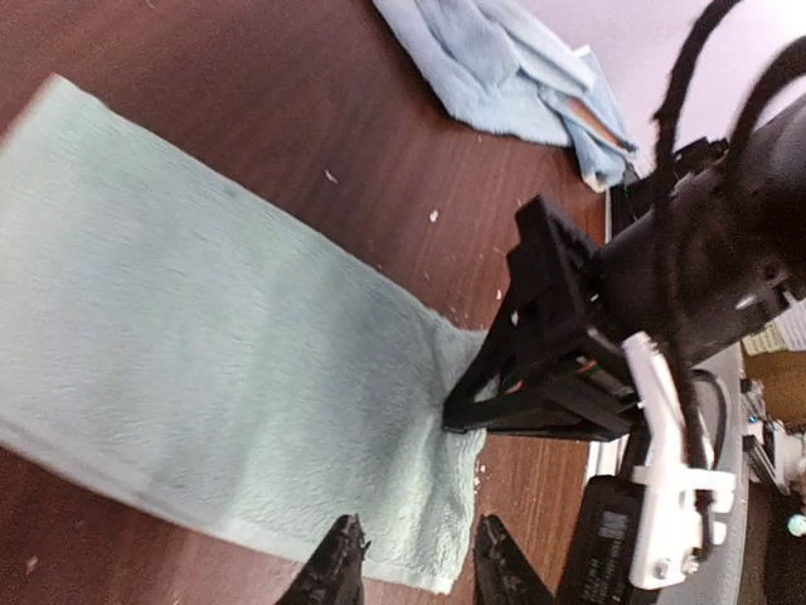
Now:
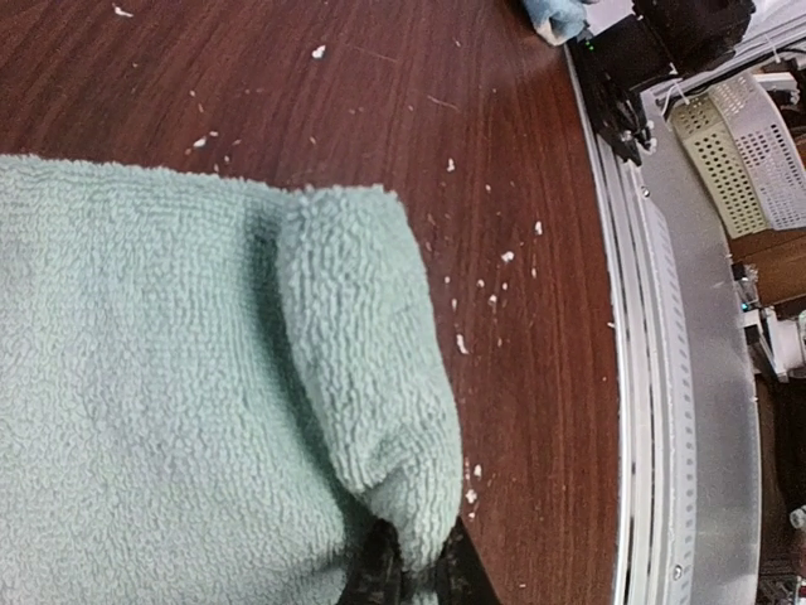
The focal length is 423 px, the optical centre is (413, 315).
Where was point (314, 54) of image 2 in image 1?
[431, 218]
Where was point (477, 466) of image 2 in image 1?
[483, 465]
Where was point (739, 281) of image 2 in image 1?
[746, 395]
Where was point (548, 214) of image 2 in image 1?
hidden
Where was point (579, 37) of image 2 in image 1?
[619, 184]
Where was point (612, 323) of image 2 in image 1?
hidden
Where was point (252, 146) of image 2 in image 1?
[397, 276]
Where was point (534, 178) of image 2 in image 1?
hidden
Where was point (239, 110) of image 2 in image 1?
[392, 253]
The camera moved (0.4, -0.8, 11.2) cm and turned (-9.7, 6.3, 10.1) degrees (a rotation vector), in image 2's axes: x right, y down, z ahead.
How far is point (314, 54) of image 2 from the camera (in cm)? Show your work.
In image 1: (431, 218)
Lens distortion: too large to triangulate
Estimated depth ≈ 12.5 cm
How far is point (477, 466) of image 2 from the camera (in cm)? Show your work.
In image 1: (483, 465)
Lens distortion: too large to triangulate
Estimated depth ≈ 12.4 cm
